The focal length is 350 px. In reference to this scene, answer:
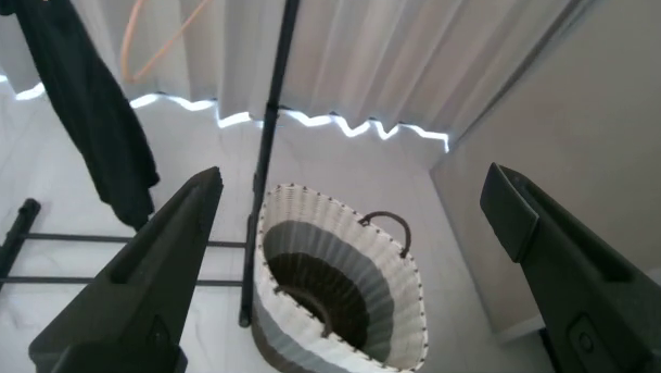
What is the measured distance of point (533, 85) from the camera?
1279 mm

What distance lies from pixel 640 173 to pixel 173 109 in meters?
1.63

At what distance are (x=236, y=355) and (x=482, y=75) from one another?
1.36 meters

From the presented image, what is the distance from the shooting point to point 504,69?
1.36 meters

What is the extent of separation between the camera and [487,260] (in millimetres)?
1381

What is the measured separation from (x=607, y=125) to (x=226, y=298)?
1289 millimetres

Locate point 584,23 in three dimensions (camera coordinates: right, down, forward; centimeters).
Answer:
(82.7, -53.0, 112.7)

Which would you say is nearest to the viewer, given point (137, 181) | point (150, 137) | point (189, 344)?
point (137, 181)

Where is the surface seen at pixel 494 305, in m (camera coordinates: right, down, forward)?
(0.620, 0.448, 1.325)

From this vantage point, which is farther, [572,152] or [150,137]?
[150,137]

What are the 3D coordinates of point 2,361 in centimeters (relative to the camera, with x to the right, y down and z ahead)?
(-86.5, 46.2, 90.2)

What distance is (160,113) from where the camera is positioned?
1.46m

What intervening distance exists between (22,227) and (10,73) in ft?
1.96

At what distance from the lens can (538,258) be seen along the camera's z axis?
15.6cm

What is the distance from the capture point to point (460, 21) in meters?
1.23

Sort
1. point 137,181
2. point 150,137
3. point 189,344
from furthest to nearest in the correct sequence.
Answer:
point 150,137 → point 189,344 → point 137,181

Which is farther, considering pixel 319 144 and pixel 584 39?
pixel 319 144

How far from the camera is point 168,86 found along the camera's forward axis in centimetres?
138.9

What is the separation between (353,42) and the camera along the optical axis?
1273mm

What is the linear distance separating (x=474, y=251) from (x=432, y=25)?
89.5 cm

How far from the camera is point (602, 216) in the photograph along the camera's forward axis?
39.74 inches

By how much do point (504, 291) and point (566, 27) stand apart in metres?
0.95

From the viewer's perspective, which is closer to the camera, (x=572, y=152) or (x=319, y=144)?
(x=572, y=152)
